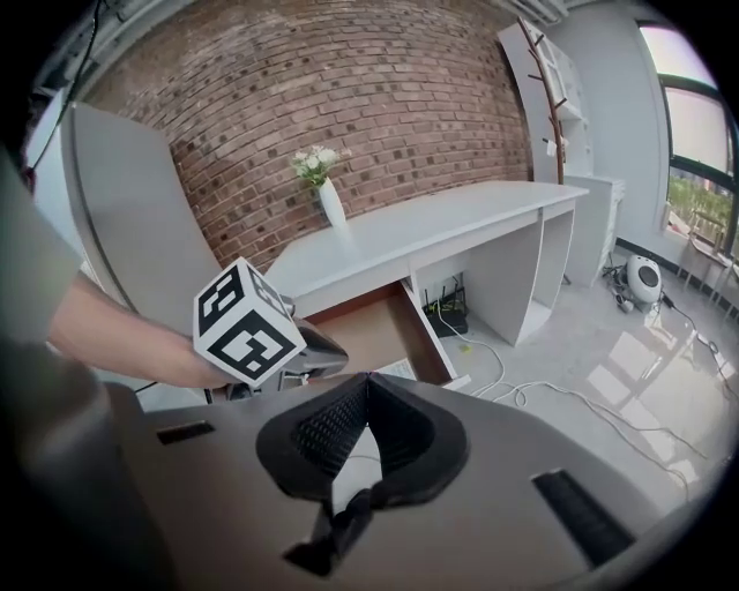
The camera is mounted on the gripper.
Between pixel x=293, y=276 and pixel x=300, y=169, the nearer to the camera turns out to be pixel x=293, y=276.
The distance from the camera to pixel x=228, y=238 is 65.5cm.
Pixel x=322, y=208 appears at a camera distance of 72.9cm.
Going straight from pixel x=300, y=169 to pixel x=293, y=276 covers 47.2cm.
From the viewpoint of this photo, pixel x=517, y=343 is 74.6cm away.
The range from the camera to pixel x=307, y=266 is 36.7cm.
